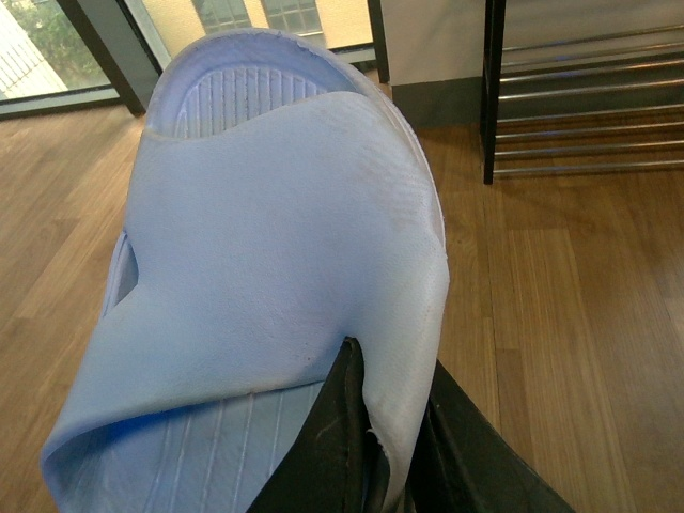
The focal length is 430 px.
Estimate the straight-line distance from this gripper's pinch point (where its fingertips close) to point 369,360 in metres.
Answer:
0.026

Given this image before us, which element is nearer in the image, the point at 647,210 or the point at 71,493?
the point at 71,493

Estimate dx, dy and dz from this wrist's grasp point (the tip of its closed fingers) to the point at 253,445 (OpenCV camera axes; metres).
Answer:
(-0.032, 0.026, 0.009)

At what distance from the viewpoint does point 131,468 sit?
0.117 meters

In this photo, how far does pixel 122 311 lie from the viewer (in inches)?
5.03

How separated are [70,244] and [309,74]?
3.619 ft

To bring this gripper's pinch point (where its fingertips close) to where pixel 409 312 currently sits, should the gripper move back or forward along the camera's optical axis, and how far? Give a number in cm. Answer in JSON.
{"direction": "back", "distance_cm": 2.4}

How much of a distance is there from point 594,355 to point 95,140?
1515 mm

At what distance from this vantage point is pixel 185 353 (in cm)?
11.4

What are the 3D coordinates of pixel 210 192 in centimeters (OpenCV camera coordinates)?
(-3.9, -2.1, 12.8)

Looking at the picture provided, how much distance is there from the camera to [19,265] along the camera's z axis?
101.8 cm

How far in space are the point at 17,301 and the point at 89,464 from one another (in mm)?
1034

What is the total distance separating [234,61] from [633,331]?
647 millimetres

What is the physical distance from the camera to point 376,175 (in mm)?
102

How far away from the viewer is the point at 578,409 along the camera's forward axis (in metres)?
0.542

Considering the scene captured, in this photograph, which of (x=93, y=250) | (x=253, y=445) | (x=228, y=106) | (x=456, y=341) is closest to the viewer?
(x=253, y=445)

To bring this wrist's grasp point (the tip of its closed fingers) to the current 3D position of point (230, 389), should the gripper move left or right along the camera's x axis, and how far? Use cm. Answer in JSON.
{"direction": "left", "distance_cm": 3.7}

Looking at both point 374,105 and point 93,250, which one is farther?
point 93,250

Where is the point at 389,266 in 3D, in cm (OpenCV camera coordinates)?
(1.0, 0.1, 8.9)

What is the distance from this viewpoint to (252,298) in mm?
114

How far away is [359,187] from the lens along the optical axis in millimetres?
104

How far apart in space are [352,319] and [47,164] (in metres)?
1.608

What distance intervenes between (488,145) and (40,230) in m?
1.109

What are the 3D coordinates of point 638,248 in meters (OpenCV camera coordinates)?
(0.470, -0.021, 0.667)

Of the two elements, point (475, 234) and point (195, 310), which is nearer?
point (195, 310)

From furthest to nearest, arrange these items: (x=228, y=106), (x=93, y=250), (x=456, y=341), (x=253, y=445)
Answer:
1. (x=93, y=250)
2. (x=456, y=341)
3. (x=228, y=106)
4. (x=253, y=445)

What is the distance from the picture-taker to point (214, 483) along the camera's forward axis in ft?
0.359
